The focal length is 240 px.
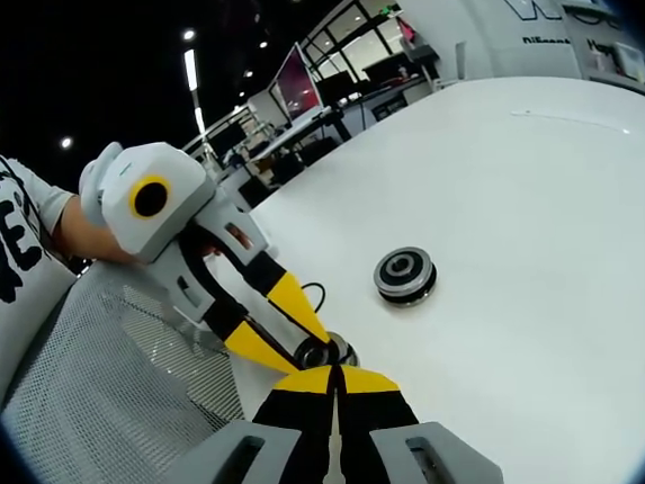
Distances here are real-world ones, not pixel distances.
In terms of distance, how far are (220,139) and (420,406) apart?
4.004 m

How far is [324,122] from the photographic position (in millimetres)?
699

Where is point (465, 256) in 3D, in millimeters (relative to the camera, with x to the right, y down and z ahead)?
(105, 10, 152)

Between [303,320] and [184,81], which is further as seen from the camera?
[184,81]

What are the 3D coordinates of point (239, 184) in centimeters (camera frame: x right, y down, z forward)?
(-142.1, -98.4, 378.6)

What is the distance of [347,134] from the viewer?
822 millimetres

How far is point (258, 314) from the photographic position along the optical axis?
235 millimetres

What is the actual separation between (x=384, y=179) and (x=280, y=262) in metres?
0.184

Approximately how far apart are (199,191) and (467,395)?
0.626 ft

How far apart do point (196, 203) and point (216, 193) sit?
0.021 m

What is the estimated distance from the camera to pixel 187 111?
143.86 inches

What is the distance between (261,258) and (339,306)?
0.076 m

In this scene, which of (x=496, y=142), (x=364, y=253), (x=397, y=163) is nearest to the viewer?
(x=364, y=253)

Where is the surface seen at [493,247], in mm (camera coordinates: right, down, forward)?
(125, 3, 142)

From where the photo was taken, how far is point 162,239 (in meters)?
0.127

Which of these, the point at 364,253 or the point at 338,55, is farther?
the point at 338,55

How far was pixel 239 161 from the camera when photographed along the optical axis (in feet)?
12.286

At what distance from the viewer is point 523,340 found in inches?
3.34

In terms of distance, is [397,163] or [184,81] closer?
[397,163]

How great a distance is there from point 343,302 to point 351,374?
96 millimetres

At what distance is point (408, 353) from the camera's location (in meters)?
0.124

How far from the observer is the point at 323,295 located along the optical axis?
0.205 metres

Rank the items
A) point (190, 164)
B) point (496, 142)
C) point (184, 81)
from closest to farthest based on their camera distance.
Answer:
point (190, 164) → point (496, 142) → point (184, 81)
